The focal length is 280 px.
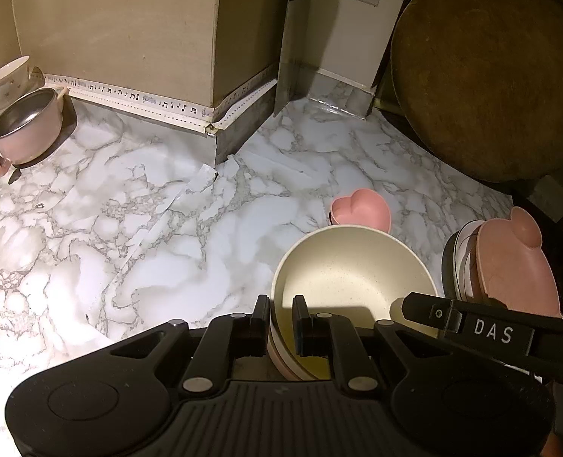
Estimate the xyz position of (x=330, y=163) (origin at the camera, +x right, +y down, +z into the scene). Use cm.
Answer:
(6.5, -8.8, 37.1)

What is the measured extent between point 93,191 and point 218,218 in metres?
0.162

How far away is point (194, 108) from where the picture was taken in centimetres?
28.5

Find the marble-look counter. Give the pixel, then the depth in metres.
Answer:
(114, 247), 0.248 metres

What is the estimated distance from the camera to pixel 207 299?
0.778 ft

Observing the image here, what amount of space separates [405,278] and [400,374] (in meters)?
0.139

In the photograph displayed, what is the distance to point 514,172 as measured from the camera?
370 mm

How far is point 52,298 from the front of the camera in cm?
20.3

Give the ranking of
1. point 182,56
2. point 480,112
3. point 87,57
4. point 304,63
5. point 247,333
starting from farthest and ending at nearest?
point 304,63 > point 480,112 > point 87,57 > point 182,56 > point 247,333

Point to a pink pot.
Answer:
[26,125]

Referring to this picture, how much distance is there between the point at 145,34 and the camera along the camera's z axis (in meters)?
0.223

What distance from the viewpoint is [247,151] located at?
1.165ft

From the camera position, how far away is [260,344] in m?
0.102

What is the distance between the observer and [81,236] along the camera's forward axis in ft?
0.808

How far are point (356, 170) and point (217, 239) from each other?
0.211 meters

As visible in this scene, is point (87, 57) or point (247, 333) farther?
point (87, 57)

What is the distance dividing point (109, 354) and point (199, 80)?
27.0 centimetres

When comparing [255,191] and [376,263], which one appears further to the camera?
[255,191]

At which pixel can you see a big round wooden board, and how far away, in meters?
(490, 82), 0.290 meters

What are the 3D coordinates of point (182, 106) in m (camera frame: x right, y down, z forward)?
(-0.113, -0.140, 0.287)
